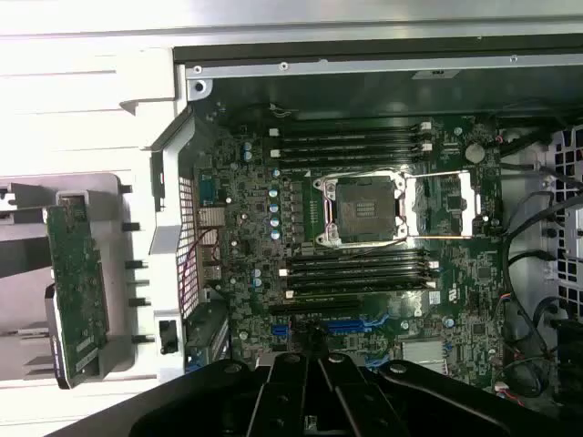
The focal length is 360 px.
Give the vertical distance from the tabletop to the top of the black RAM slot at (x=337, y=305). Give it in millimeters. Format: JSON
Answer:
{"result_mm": 17}
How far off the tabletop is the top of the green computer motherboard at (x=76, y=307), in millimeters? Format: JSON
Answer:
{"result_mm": 83}
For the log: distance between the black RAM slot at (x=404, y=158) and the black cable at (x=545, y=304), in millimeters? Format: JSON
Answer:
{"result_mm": 207}
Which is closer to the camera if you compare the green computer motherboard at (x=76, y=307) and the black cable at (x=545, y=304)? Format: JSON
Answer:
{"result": "green computer motherboard"}
